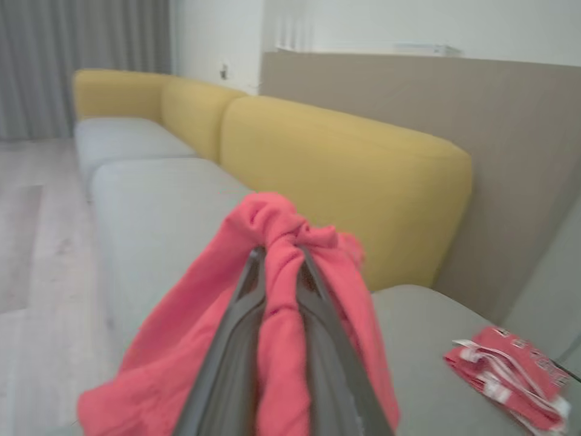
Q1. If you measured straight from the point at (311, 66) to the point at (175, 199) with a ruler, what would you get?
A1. 86.6 cm.

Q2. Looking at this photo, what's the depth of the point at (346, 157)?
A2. 84.6 cm.

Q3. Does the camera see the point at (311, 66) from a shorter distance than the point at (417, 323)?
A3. No.

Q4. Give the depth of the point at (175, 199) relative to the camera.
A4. 97.1 cm.

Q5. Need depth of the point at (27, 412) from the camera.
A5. 63.1 cm.

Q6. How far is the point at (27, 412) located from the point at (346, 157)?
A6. 103.3 cm.

